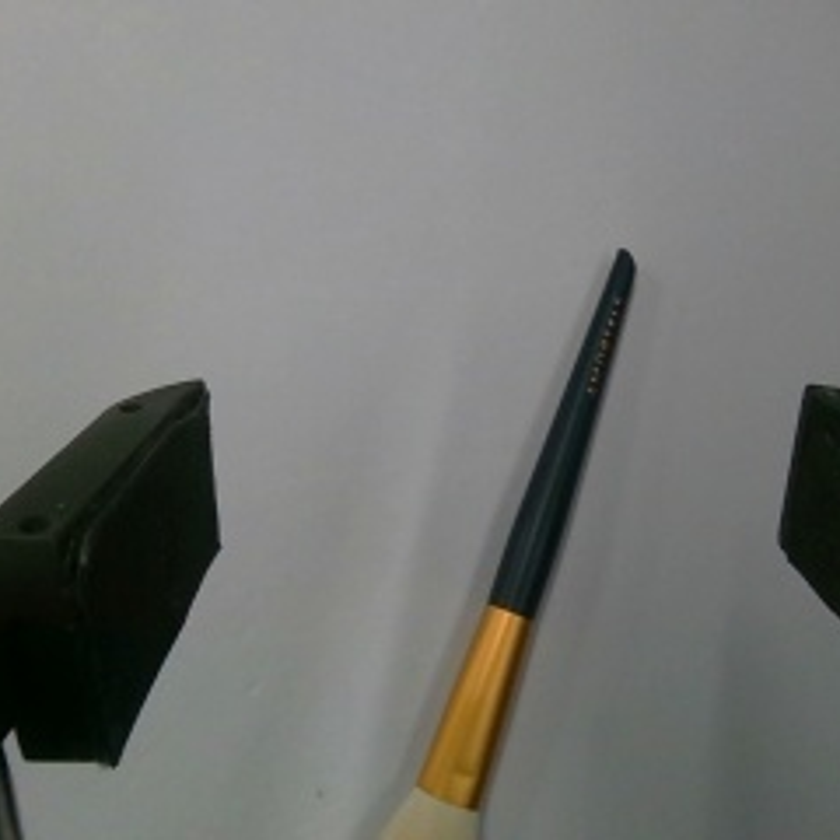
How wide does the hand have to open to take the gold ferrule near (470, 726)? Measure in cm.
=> 1.4 cm
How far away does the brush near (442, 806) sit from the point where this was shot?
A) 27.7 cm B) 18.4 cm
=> B)
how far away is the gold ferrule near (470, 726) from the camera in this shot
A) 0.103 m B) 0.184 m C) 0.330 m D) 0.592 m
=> B)
